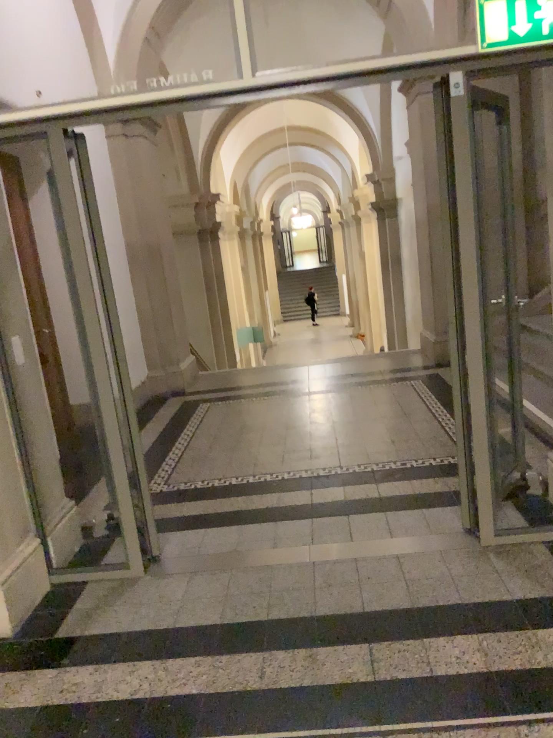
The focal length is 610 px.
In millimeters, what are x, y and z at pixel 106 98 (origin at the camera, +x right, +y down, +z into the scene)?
(-717, -1116, 2602)

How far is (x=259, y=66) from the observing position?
8.37ft

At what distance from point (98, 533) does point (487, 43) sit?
3.07m

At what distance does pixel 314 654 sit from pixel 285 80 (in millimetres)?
2254

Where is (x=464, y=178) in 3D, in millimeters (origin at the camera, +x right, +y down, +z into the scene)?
(798, -771, 2592)

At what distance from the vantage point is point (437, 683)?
2.06 meters

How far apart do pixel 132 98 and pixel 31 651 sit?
234cm

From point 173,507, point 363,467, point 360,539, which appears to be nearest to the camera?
point 360,539

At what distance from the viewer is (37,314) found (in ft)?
11.7

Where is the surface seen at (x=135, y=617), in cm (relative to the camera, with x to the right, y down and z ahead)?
(-60, 111, 265)

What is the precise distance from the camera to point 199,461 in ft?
14.6

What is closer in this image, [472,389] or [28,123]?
[28,123]

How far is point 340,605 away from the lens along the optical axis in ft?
8.40

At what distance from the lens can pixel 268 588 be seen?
2750mm

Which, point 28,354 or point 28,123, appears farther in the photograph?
point 28,354

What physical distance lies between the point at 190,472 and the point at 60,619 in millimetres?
1617

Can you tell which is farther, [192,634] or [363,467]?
[363,467]

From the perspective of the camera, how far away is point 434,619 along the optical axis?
2.38 metres

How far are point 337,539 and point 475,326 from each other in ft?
4.17

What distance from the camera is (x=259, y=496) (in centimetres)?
379

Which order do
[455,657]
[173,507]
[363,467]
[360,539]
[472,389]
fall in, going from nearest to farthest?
[455,657]
[472,389]
[360,539]
[173,507]
[363,467]

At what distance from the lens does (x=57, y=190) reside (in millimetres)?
2688

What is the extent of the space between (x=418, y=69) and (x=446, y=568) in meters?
2.14
